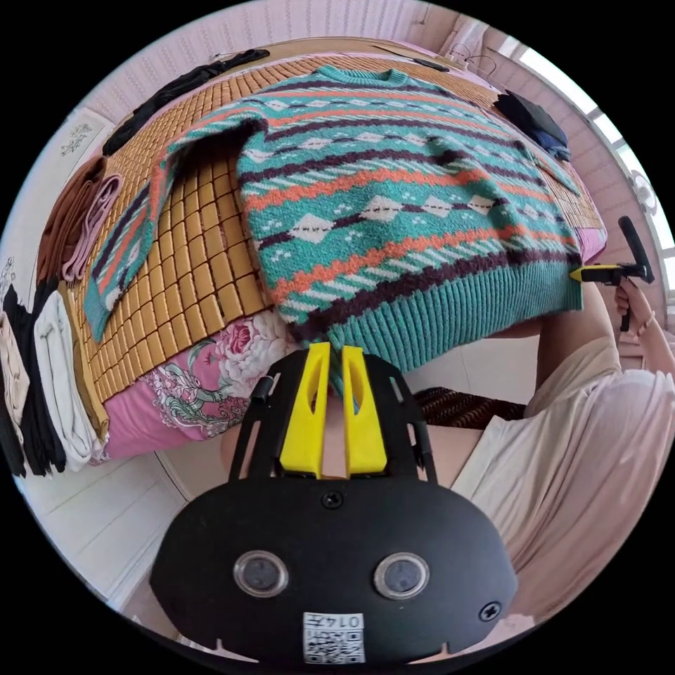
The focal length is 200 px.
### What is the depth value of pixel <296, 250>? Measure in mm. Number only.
140

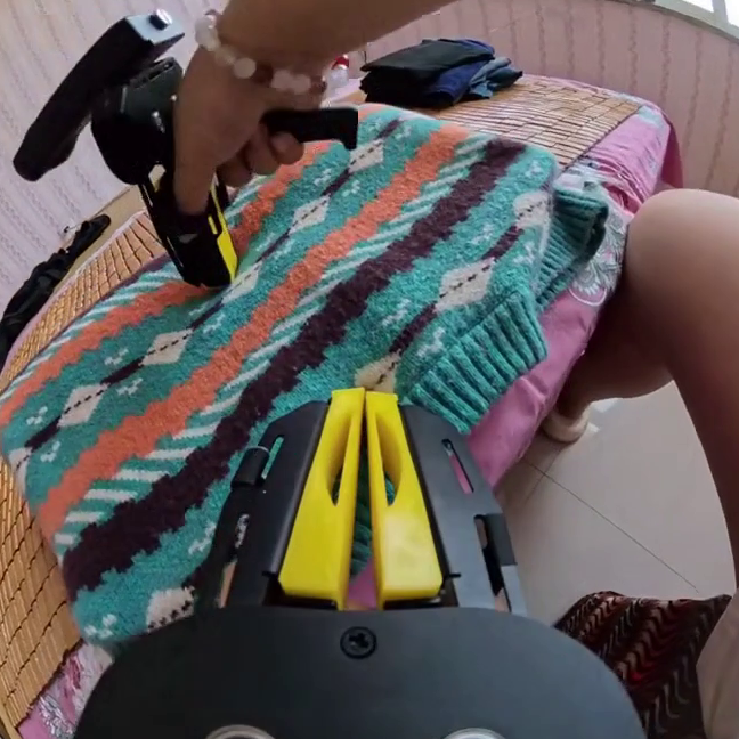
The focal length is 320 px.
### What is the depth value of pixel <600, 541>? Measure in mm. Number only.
445

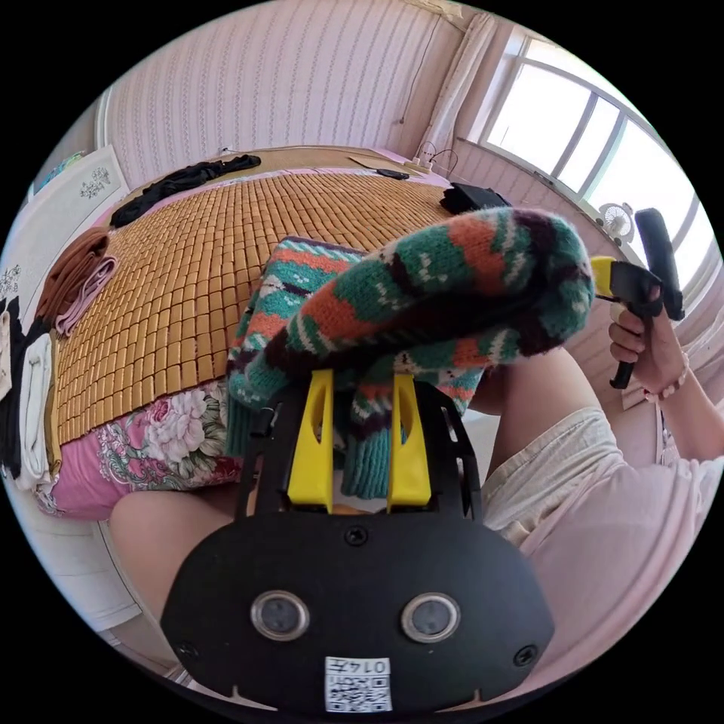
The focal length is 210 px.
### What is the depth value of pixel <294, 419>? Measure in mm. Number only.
85

